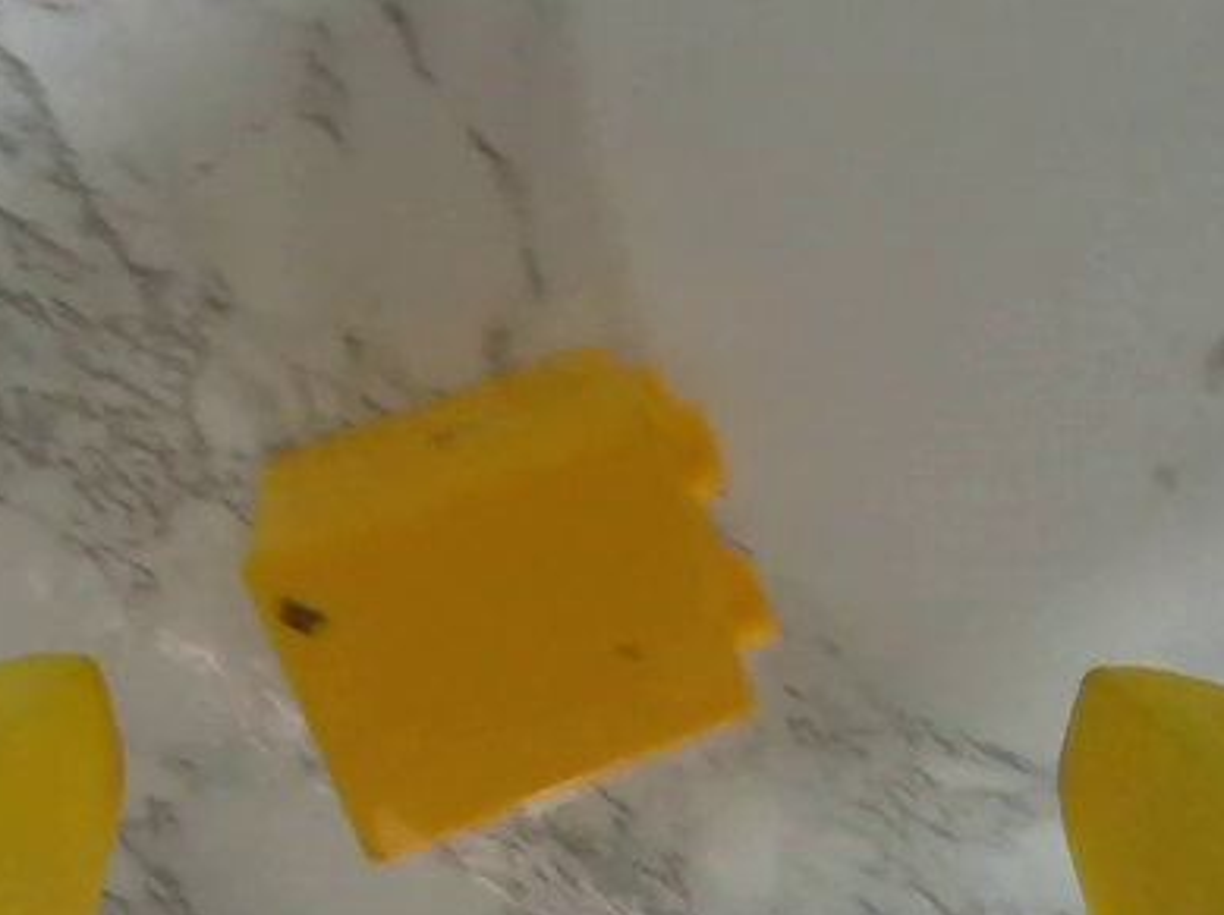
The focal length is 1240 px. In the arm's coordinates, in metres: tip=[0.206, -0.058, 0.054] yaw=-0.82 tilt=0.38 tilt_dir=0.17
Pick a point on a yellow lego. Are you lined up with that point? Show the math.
Yellow lego: at (505, 633)
Spot straight below the gripper: (554, 643)
Gap right in the image ≈ -0.004 m
Gap up in the image ≈ 0.001 m
Image right, in the arm's axes = (cos(yaw), sin(yaw)) = (cos(-0.82), sin(-0.82)) = (0.682, -0.731)
Image up, in the arm's axes = (-sin(yaw), cos(yaw)) = (0.731, 0.682)
Move = gap right × image right + gap up × image up = -0.004 × (0.682, -0.731) + 0.001 × (0.731, 0.682) = (-0.002, 0.004) m
Target = tip + move = (0.206, -0.058) + (-0.002, 0.004) = (0.204, -0.054) m
Length of the move = √((-0.002)² + 0.004²) = 0.004 m
Lined up (within 0.02 m)? 0.004 < 0.02, so yes
